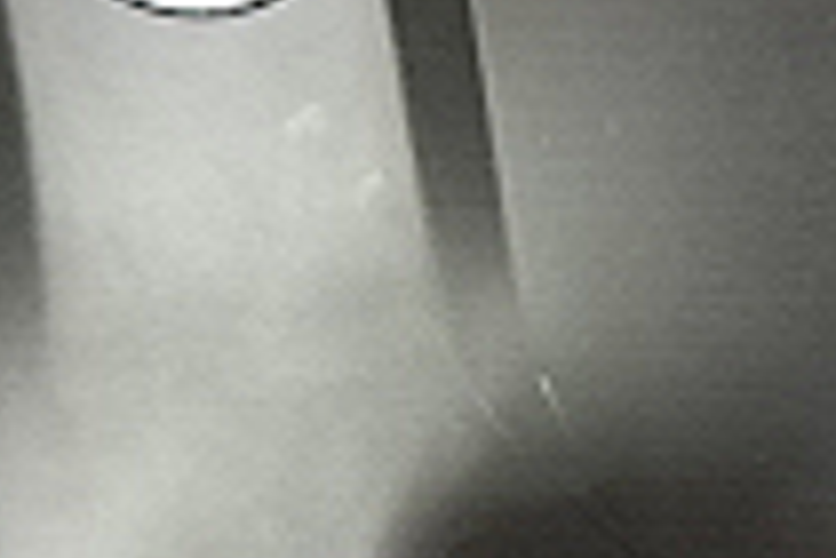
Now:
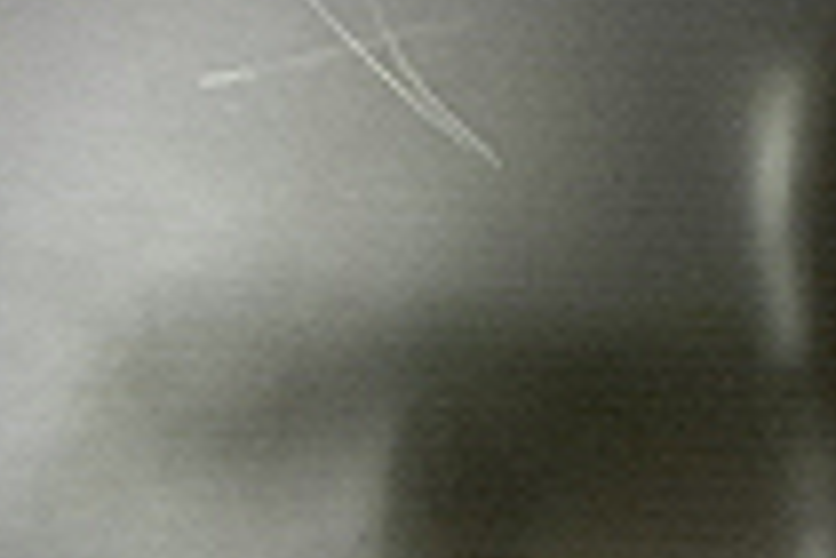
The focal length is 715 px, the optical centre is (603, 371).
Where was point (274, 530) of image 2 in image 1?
out of view
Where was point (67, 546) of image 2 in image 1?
out of view
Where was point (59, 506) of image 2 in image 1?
out of view
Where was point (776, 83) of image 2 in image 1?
out of view
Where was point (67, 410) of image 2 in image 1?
out of view
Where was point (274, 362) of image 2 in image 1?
out of view
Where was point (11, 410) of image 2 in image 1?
out of view
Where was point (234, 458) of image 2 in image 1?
out of view
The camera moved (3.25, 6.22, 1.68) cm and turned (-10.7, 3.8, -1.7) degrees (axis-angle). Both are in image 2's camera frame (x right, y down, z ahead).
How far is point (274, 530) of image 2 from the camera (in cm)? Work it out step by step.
Match in image 1: out of view, so can't triangulate
Estimated depth ~ 13.8 cm
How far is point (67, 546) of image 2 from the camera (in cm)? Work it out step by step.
Match in image 1: out of view, so can't triangulate
Estimated depth ~ 12.8 cm
